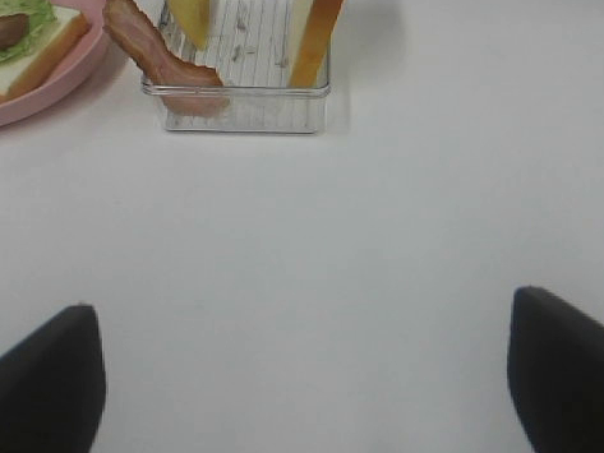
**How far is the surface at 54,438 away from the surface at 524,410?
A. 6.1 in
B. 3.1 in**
B

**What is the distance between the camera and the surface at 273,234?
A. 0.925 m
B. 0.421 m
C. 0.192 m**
B

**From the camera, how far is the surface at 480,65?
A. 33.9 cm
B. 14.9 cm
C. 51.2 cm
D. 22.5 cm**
C

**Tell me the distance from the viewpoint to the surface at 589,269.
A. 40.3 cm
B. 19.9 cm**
A

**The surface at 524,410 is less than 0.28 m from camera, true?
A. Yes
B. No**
A

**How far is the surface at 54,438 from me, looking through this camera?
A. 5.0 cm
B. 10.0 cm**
B

